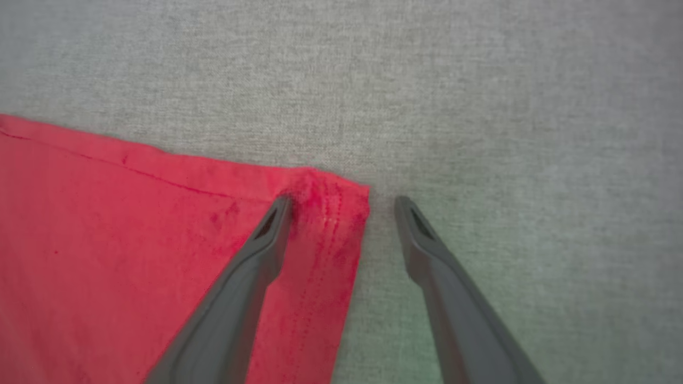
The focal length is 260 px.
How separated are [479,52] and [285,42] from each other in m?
0.08

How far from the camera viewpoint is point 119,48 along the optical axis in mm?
127

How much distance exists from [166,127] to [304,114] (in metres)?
0.06

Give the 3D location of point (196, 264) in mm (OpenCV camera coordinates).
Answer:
(-60, 31, 108)

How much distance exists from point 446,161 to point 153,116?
0.13 metres

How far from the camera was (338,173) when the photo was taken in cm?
10.4

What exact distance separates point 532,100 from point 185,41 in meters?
0.16

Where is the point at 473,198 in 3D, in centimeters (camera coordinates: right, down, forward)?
(5.0, 0.3, 9.8)

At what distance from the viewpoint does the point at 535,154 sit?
0.321ft

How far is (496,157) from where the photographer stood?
0.325 ft

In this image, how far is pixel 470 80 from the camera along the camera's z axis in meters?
0.10

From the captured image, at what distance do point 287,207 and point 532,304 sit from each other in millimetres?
97

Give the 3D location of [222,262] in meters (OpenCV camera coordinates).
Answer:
(-0.048, 0.030, 0.106)

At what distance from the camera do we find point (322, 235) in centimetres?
10.3

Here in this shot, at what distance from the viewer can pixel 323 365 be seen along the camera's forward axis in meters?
0.10

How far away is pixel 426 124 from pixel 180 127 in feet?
0.35

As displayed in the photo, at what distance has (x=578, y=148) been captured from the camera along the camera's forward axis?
97 millimetres

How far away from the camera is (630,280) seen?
3.56 inches
